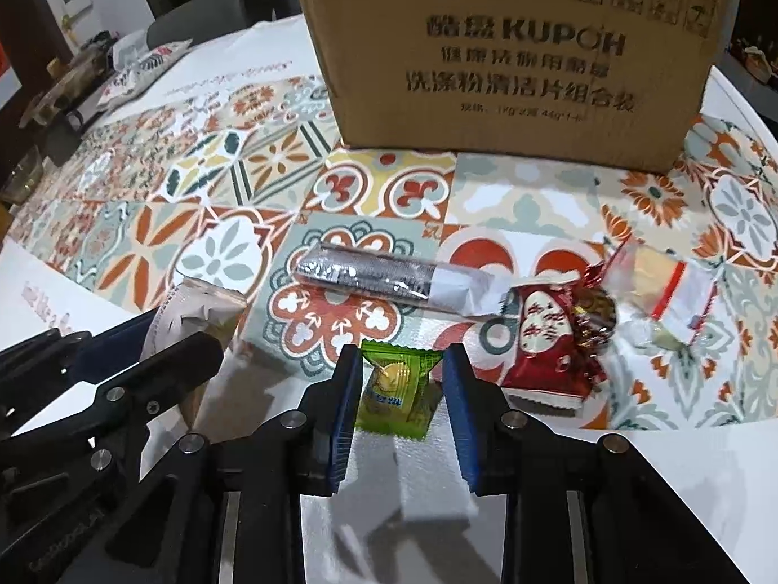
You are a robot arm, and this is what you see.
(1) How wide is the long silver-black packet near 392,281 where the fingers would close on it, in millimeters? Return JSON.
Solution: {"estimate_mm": 22}
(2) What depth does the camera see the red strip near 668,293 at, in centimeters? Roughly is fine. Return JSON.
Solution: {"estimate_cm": 13}
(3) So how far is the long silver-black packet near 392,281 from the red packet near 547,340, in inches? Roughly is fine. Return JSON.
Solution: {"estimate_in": 3}
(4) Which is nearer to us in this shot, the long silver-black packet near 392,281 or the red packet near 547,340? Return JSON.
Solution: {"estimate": "red packet"}
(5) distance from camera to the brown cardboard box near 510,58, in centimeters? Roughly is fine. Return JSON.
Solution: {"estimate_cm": 15}
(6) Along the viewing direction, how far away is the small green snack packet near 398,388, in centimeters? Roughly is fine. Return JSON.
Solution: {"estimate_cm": 13}
